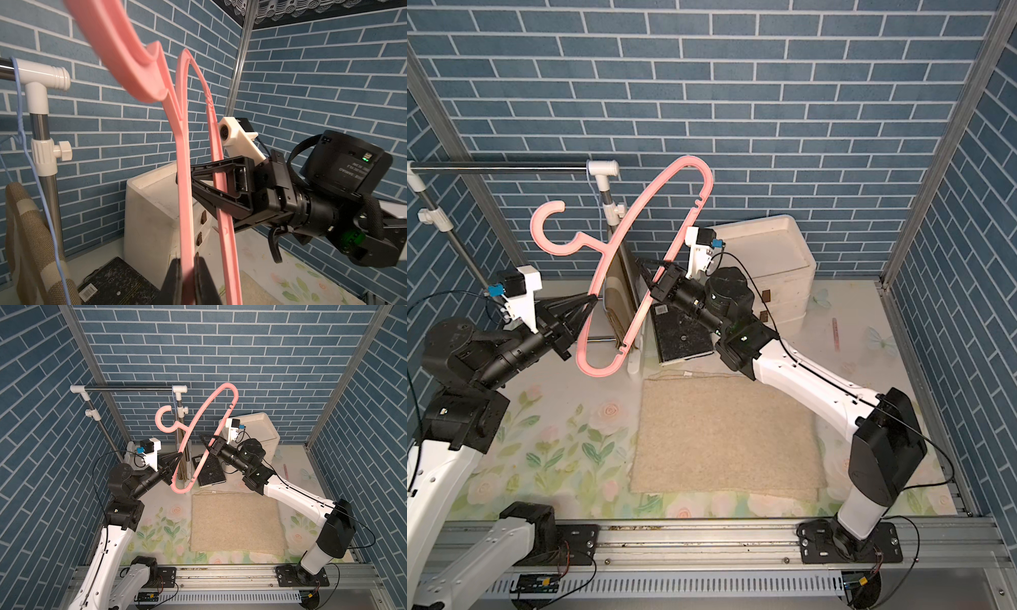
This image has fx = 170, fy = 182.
Operator: Determine the left-right offset of the striped cloth at x=28, y=224 from the fingertips.
a. 25.6 cm to the right b. 25.6 cm to the left
Robot: b
Operator: What is the projected distance from the fingertips to the striped cloth at x=28, y=224 along the approach direction?
a. 14.2 cm b. 30.7 cm
Robot: a
